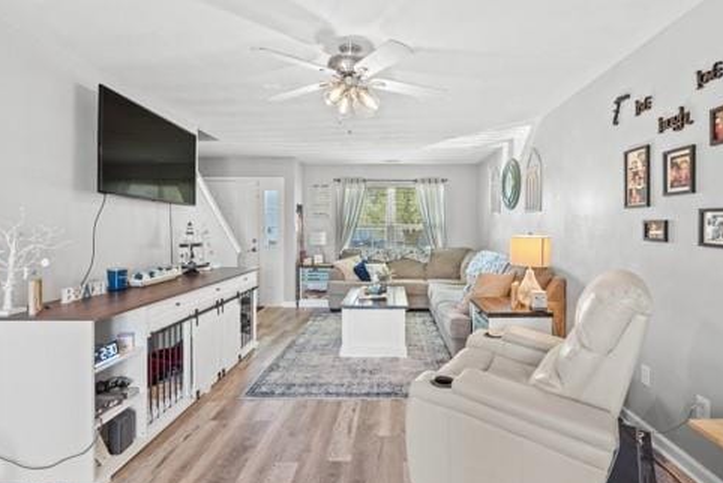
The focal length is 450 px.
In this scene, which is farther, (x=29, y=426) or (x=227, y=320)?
(x=227, y=320)

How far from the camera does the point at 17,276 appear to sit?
265cm

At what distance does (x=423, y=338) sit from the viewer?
5186mm

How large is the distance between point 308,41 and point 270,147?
384 centimetres

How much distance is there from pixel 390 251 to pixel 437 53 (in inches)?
204

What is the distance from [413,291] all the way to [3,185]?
5169 mm

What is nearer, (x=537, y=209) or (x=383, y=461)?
(x=383, y=461)

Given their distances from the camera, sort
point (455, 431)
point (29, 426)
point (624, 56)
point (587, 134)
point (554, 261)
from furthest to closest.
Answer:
point (554, 261) > point (587, 134) > point (624, 56) > point (29, 426) > point (455, 431)

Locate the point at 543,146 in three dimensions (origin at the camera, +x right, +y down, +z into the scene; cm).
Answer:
(186, -97, 446)

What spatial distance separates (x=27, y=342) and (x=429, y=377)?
1.97m

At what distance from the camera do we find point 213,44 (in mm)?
2719

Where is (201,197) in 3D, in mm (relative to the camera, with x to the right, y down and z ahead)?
(-1777, -500, 5120)

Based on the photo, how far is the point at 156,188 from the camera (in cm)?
372

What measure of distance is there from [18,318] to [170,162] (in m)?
1.93

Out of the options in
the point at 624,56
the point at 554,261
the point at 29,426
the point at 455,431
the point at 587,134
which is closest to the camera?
the point at 455,431

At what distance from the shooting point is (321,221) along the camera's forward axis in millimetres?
7898

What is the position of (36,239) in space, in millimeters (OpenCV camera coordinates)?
(-1910, -17, 2763)

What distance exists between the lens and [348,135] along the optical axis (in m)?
5.38

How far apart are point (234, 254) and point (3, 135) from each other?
335cm

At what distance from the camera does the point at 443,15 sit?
7.55 feet

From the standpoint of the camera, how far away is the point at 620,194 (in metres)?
2.95

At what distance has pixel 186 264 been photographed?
4353 millimetres

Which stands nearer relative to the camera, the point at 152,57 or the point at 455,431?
the point at 455,431
